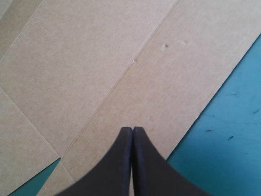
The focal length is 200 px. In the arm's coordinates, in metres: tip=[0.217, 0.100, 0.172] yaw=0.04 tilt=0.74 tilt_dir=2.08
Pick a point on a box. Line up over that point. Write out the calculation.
Box: at (102, 61)
Where the gripper would land: (166, 144)
Gap right in the image ≈ -0.080 m
Gap up in the image ≈ 0.103 m
Image right, in the arm's axes = (cos(yaw), sin(yaw)) = (cos(0.04), sin(0.04)) = (0.999, 0.040)
Image up, in the arm's axes = (-sin(yaw), cos(yaw)) = (-0.040, 0.999)
Move = gap right × image right + gap up × image up = -0.080 × (0.999, 0.040) + 0.103 × (-0.040, 0.999) = (-0.084, 0.100) m
Target = tip + move = (0.217, 0.100) + (-0.084, 0.100) = (0.133, 0.200) m
Distance to move = √((-0.084)² + 0.100²) = 0.131 m
Lined up before the move (within 0.02 m)? 0.131 ≥ 0.02, so no
